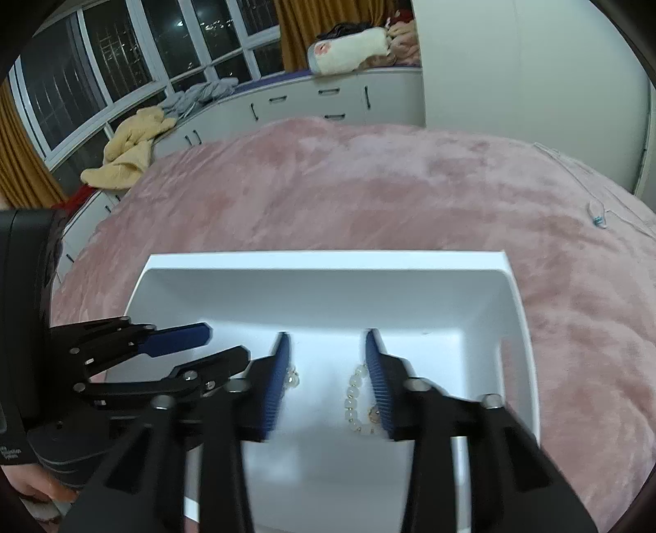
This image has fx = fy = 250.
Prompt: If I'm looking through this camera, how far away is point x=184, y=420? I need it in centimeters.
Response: Around 6.4 cm.

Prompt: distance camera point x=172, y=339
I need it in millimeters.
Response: Depth: 146 mm.

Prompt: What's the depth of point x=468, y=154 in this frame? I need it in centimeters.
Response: Looks like 36.8 cm.

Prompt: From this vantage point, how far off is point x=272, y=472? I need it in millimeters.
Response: Estimated at 163 mm.

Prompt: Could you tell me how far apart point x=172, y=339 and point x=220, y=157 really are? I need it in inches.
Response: ~16.9 in

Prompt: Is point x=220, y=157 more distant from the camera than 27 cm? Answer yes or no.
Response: yes

